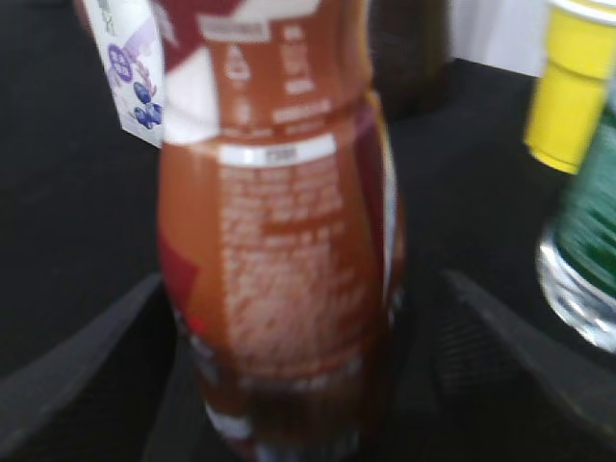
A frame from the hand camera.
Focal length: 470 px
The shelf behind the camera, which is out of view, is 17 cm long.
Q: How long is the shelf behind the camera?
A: The shelf is 17 cm long.
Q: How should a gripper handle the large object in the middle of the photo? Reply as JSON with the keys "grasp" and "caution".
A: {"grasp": "close the fingers around the sides of its body", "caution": "use moderate force and keep it upright so it doesn't slip or get crushed"}
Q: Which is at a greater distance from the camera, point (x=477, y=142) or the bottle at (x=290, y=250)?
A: That would be point (x=477, y=142).
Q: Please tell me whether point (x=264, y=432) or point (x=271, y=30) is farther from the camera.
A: It's point (x=264, y=432).
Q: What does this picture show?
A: A close-up view of a shiny reddish-brown bottle-like container on a dark surface, with a small carton, a yellow object and a green object partly visible behind it.
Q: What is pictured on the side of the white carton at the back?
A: Blue-purple berries
